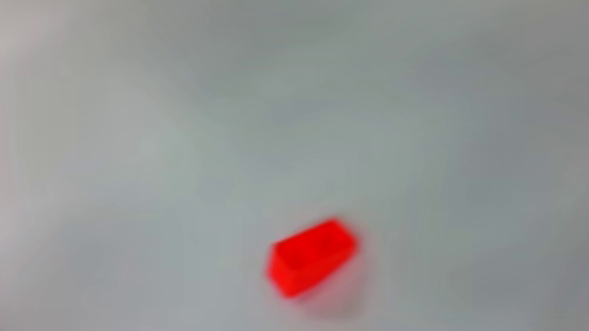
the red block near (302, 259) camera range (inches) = 11.2
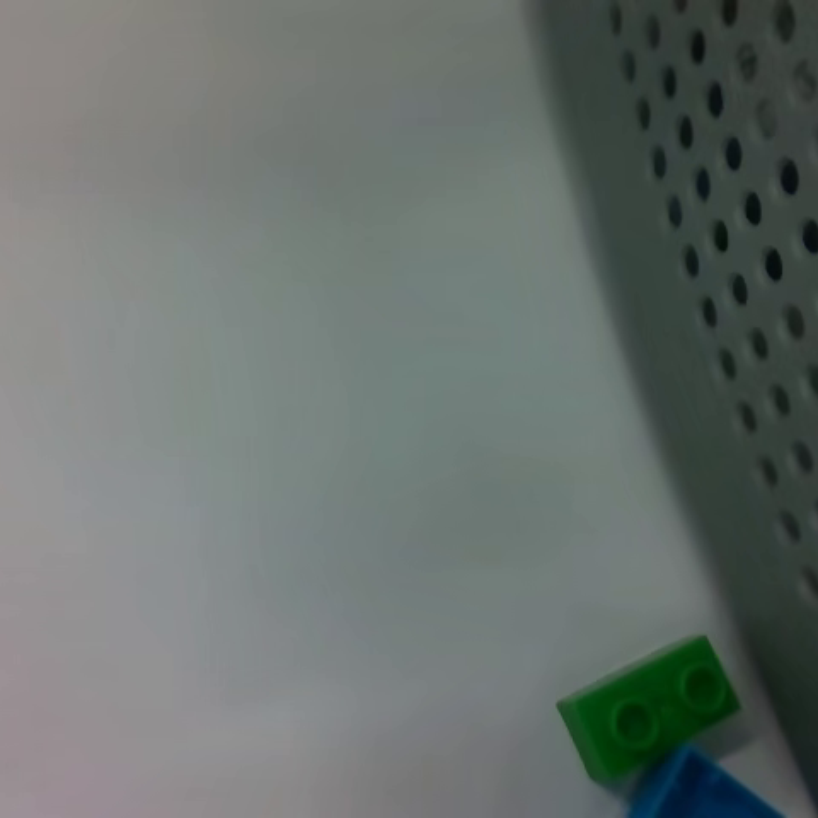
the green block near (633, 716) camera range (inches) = 7.9
